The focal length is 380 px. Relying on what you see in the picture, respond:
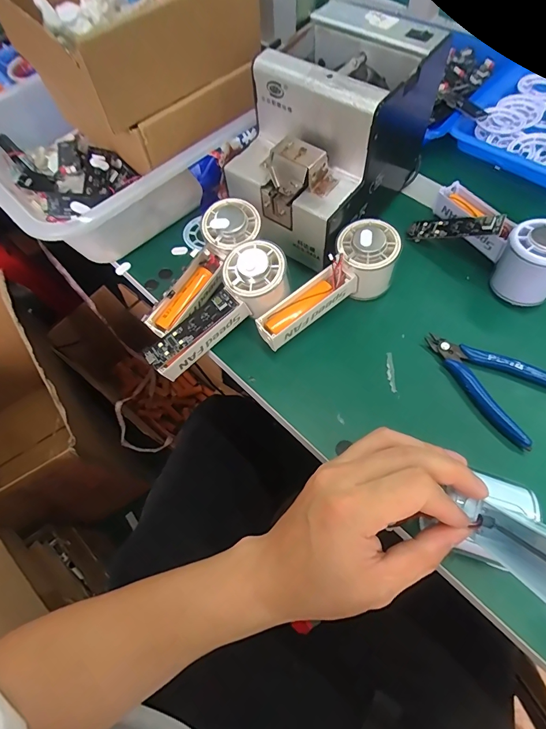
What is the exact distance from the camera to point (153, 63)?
1.050 ft

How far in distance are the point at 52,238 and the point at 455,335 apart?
0.379 metres

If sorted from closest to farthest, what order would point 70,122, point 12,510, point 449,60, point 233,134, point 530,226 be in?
point 530,226 → point 233,134 → point 70,122 → point 449,60 → point 12,510

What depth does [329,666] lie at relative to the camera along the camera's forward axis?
35.6 centimetres

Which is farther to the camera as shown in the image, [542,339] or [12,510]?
[12,510]

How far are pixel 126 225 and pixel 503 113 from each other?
49.1 centimetres

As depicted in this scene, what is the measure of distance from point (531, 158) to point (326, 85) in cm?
31.8

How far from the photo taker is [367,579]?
0.706 feet

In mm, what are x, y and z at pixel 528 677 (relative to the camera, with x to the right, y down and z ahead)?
(361, 442, 535)

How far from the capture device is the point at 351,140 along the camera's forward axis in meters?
0.318

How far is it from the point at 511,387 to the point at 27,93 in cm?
61.7

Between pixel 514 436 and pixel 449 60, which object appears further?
pixel 449 60

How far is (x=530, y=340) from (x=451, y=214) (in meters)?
0.155

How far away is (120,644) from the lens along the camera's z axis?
10.43 inches

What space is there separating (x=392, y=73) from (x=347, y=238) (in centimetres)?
15.0

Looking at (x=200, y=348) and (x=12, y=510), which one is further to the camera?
(x=12, y=510)

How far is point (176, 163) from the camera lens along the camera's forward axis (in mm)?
362

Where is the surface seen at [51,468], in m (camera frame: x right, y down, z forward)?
(-0.401, 0.189, 0.687)

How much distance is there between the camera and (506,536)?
23.1 cm

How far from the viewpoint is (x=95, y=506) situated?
2.780ft

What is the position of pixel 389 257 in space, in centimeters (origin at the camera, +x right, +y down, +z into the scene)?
(10.4, -9.6, 33.8)

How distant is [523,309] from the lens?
0.374 meters

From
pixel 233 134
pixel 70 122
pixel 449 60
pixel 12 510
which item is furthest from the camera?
pixel 12 510
